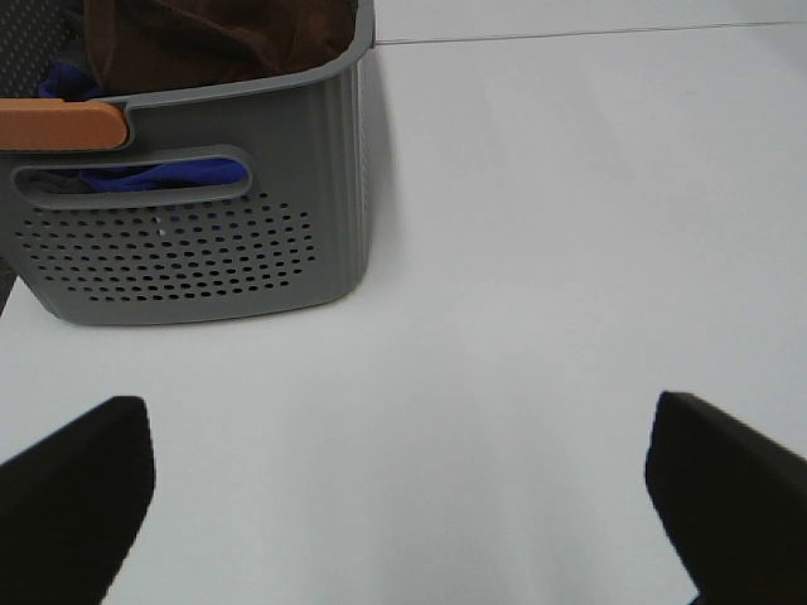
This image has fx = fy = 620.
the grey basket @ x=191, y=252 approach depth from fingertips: 0.26 meters
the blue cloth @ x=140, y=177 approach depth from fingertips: 0.25 meters
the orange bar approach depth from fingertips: 0.20 meters
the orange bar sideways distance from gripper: 0.16 meters left
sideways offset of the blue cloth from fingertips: 0.14 meters left
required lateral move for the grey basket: left
